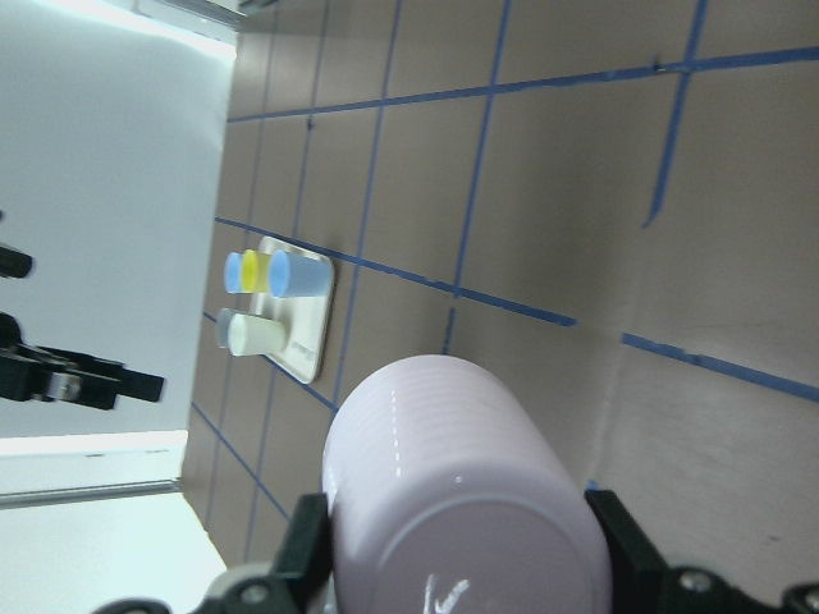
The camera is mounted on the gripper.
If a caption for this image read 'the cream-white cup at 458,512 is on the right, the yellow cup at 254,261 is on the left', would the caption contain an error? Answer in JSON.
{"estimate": "no"}
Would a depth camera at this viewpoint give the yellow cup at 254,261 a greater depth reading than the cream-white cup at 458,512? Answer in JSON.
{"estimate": "yes"}
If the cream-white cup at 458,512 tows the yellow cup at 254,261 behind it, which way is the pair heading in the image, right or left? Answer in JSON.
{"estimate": "right"}
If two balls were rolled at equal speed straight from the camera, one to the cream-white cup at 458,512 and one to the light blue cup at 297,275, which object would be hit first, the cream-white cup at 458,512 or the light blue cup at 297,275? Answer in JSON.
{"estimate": "the cream-white cup"}
